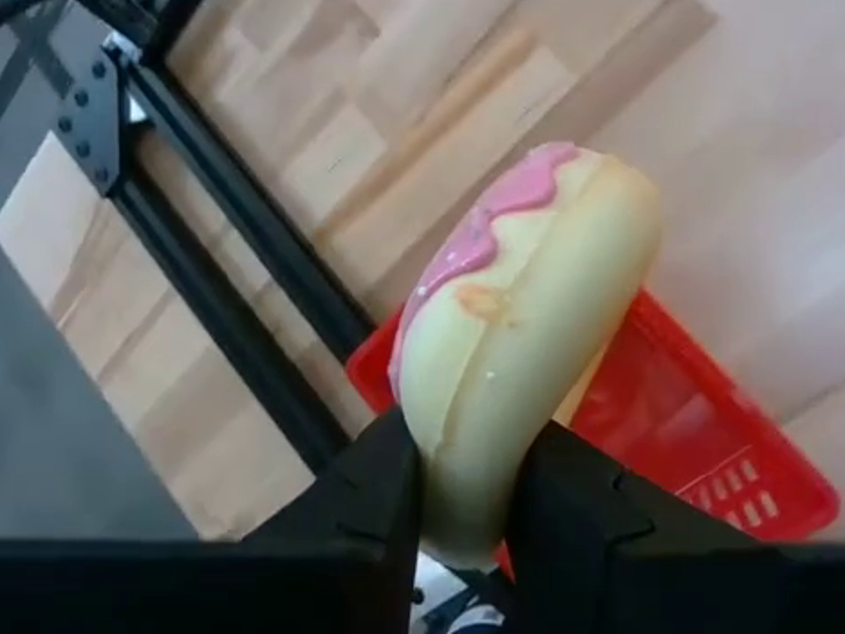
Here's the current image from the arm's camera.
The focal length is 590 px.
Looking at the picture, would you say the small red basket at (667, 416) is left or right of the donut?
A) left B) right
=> B
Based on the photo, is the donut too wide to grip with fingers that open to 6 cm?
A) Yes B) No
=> B
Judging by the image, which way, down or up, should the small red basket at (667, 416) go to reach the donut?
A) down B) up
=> B
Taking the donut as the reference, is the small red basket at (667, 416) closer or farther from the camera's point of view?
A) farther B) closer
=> A
